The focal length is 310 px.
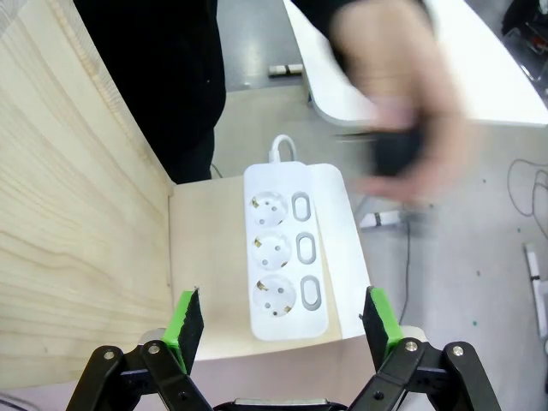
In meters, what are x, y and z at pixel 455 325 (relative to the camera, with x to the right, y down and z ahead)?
(0.819, 0.508, 1.168)

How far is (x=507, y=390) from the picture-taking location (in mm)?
1018

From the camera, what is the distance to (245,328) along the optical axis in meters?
0.294

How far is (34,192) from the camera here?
0.110 m

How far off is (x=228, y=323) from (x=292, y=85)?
64.68 inches

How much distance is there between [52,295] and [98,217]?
0.231 ft

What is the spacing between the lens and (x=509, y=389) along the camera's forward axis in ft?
3.345

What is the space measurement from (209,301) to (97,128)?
19.8 cm

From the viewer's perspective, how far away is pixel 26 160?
0.104 meters

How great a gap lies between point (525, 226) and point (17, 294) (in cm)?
197.0

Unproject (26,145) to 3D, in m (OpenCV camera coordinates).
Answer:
(-0.111, -0.030, 0.104)

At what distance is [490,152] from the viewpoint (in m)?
1.529

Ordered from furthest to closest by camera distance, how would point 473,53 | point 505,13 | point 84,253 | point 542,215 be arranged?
point 505,13 → point 542,215 → point 473,53 → point 84,253

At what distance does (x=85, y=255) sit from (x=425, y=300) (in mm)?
1368

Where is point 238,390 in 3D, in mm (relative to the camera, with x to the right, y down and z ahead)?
(-41, 202, 313)

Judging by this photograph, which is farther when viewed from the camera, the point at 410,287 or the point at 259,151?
the point at 259,151

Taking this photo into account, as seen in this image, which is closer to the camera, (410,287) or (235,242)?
(235,242)

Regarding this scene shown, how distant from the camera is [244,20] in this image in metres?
1.961

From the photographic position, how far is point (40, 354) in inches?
3.64

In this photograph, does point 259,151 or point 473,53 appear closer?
point 473,53

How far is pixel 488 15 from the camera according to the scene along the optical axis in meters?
1.827

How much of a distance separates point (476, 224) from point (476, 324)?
0.507 m

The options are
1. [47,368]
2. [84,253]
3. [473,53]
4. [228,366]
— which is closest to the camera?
[47,368]
